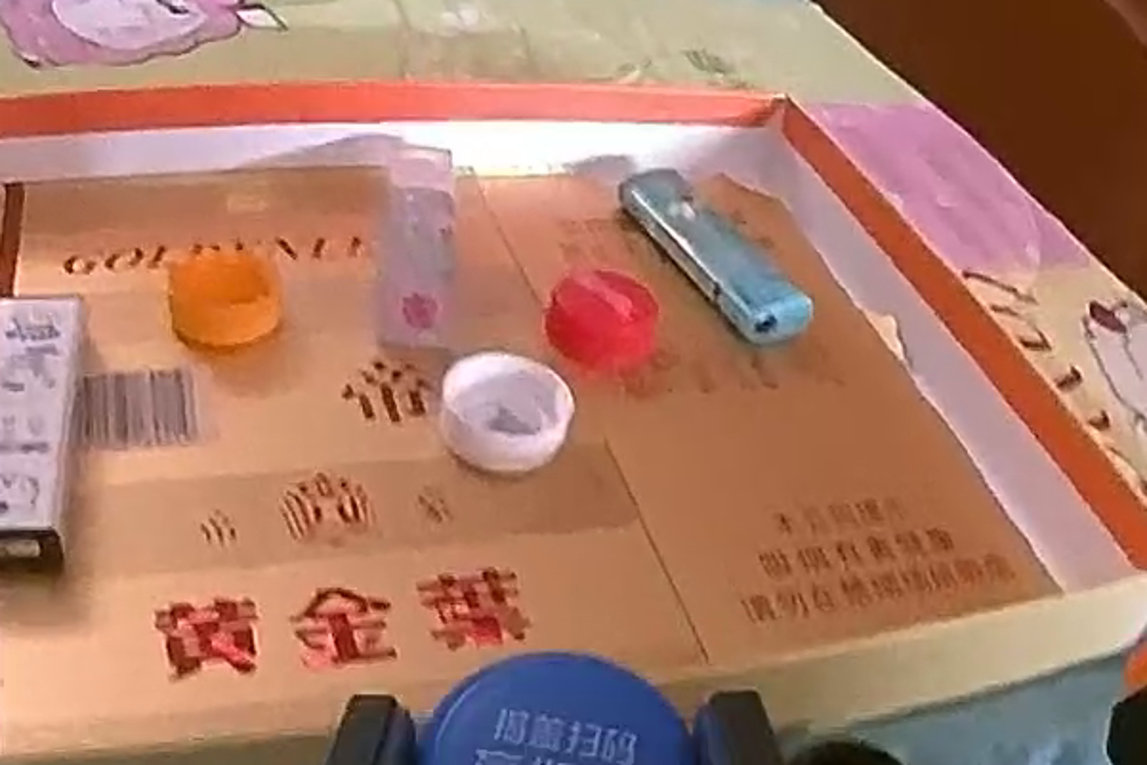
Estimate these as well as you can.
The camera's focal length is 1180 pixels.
To decrease the gap between the light blue lighter @ [716, 252] and the patterned lighter @ [23, 439] by moving only the light blue lighter @ [716, 252], do I sweep it left or right in the image?
=> Left.
If you guide a person facing the camera toward the patterned lighter @ [23, 439] by clock directions, with 12 straight ahead, is it closer to 3 o'clock or 9 o'clock?
=> 3 o'clock.
Suppose we store range-from-camera for the patterned lighter @ [23, 439] and the light blue lighter @ [716, 252]. Which gets the maximum of the two ranges, the light blue lighter @ [716, 252] or the patterned lighter @ [23, 439]?
=> The light blue lighter.
Which of the patterned lighter @ [23, 439] or the light blue lighter @ [716, 252] has the larger y coordinate if y increases downward in the image?
=> The patterned lighter.
If image x increased to the left instead, would the x of the light blue lighter @ [716, 252] minus the x of the white cap @ [506, 411] be positive or negative?
=> Negative.
